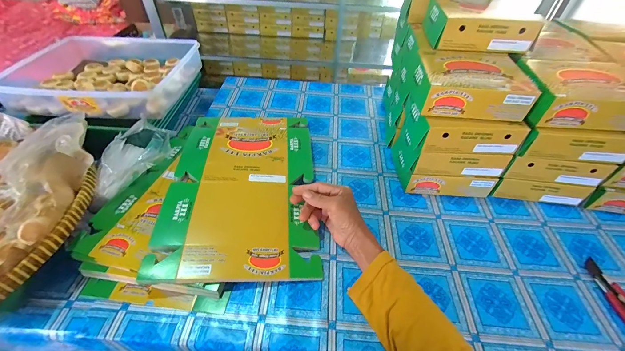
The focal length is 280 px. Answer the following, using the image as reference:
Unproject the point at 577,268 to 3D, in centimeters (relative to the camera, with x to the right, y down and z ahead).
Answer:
(41.5, 14.5, 43.6)

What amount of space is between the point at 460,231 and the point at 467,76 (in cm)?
25.5

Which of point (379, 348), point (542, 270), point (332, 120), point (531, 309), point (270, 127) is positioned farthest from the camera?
point (332, 120)

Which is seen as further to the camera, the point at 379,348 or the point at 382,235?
the point at 382,235

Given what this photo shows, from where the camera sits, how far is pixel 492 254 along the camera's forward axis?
450 millimetres

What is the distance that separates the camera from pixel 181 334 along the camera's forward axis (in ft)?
1.176

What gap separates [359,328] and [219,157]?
0.376m

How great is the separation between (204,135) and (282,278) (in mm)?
354

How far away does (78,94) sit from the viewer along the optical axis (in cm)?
56.1

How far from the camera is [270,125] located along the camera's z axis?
630 millimetres

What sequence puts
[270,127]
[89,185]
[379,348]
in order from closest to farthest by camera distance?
[379,348] → [89,185] → [270,127]

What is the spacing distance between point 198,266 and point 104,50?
0.766 m

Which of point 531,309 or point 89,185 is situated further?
point 89,185

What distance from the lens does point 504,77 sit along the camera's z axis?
0.420m

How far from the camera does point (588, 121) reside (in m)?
0.413

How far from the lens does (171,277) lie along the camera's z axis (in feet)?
1.242

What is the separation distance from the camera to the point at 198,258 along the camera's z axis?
0.399 m

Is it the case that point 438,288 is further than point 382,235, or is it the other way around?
point 382,235

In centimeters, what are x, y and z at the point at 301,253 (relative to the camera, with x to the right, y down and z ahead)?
(-1.8, 12.1, 43.6)

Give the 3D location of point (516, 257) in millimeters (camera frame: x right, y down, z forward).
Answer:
(327, 132, 446)

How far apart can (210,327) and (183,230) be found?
0.480 feet

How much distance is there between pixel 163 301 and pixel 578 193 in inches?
27.93

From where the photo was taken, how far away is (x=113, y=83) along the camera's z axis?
650 mm
